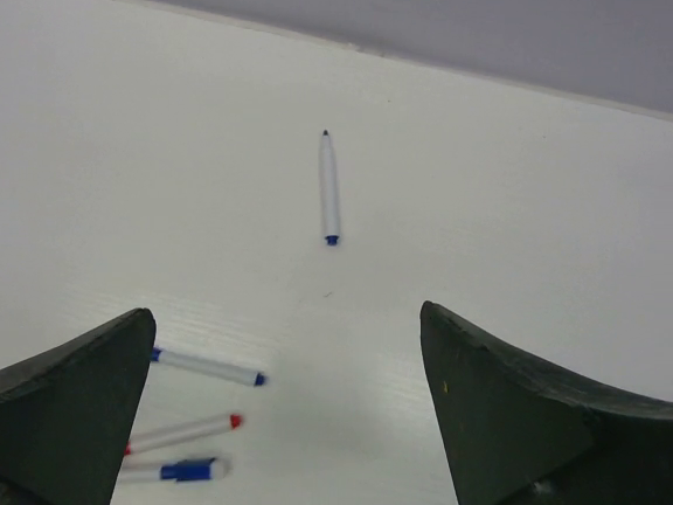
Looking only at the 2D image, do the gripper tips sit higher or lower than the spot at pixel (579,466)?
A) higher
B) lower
A
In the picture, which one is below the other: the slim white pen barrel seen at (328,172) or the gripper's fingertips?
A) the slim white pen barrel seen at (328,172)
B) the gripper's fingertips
B
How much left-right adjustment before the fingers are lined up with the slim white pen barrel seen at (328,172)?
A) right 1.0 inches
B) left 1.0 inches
A
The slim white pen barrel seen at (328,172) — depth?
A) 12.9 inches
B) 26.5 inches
A
